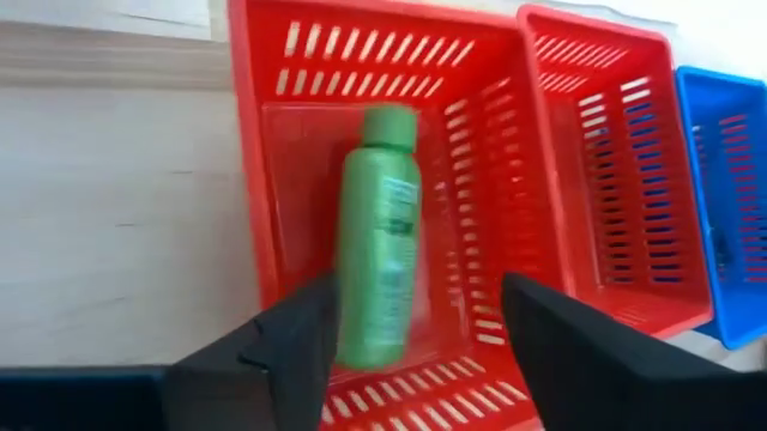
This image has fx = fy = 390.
Q1. What gripper opening do I need for the bright green little bottle? Reply in plain English.
A1. The physical width of the bright green little bottle comes out to 30 mm.

Q2. Estimate the actual length of the bright green little bottle. Reply in plain English.
A2. The longest measurement of the bright green little bottle is around 99 mm.

Q3. If I'm looking through this camera, how far away is the outermost red basket? Reply in plain English.
A3. Looking through the camera, the outermost red basket is about 179 mm away.

